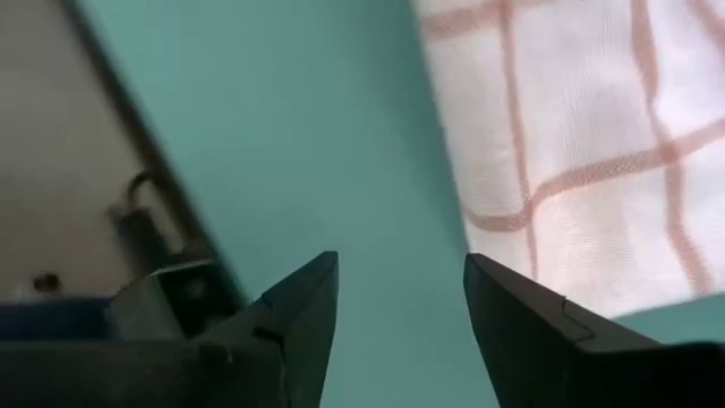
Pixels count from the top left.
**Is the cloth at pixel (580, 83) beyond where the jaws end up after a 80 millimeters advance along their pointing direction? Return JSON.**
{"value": false}

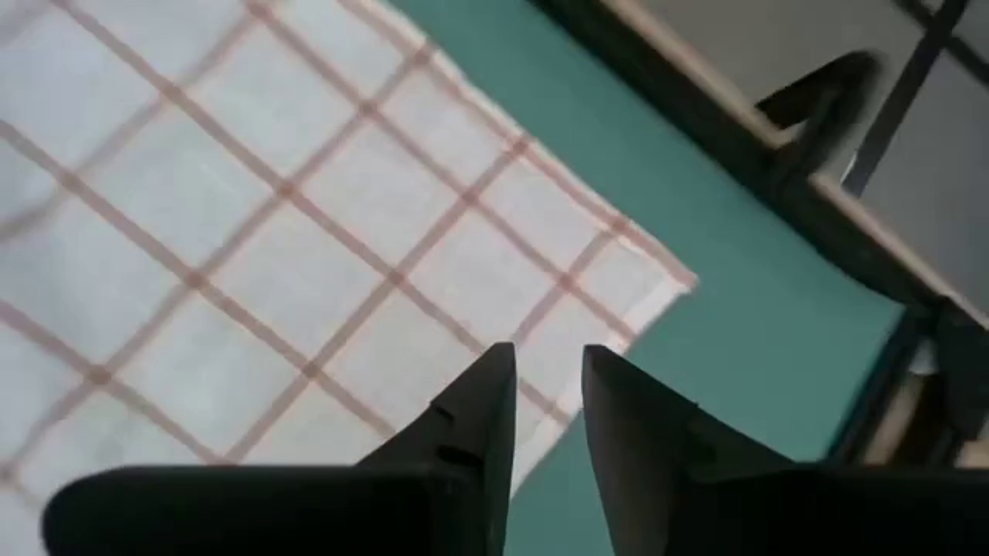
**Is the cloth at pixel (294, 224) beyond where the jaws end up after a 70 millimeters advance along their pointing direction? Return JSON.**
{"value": true}

